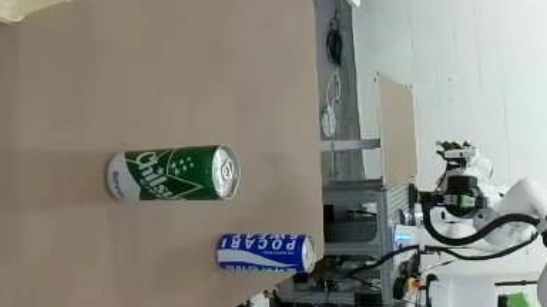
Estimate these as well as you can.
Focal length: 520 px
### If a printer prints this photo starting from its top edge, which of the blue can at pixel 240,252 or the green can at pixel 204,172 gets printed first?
the green can

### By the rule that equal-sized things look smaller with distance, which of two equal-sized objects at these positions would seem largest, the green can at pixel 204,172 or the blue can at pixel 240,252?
the green can

